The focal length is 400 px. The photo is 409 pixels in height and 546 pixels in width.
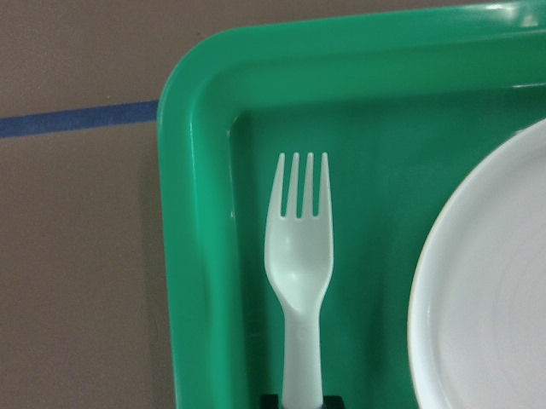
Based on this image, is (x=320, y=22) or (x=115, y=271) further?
(x=115, y=271)

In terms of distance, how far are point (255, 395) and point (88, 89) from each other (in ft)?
0.545

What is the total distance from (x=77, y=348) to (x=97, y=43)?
0.485ft

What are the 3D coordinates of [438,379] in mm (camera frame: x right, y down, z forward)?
(71, 74, 168)

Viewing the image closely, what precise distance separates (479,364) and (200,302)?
0.122 meters

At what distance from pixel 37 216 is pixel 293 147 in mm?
129

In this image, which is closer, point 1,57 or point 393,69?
point 393,69

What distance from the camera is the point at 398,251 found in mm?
180

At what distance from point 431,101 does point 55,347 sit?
211 millimetres

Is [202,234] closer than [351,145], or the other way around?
[202,234]

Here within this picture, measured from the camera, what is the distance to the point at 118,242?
190 mm

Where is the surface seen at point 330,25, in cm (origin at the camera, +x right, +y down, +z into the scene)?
(2.2, -6.9, 15.1)

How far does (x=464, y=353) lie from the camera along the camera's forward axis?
17.0cm

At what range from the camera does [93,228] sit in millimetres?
191

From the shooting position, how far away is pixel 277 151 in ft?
0.602

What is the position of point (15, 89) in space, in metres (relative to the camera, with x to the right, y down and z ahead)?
(-0.127, -0.058, 0.195)

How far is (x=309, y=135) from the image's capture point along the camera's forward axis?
18.3 centimetres

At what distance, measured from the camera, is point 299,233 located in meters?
0.161

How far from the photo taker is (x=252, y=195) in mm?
184

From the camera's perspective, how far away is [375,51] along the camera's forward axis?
152mm

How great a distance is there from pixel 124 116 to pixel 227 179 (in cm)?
6.0
